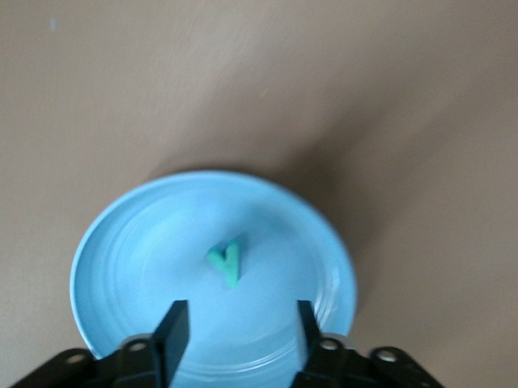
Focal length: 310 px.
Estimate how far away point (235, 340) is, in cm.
25.0
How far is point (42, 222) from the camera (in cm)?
22.6
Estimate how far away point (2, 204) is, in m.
0.221
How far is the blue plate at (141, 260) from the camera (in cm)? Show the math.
Actual size ≈ 19.3 cm
Edges: (70, 279), (354, 279)
Apparent size = 354 − 70 = 284 px
Distance from the camera = focal length × actual size ÷ apparent size = 310 × 19.3 ÷ 284 = 21.1 cm
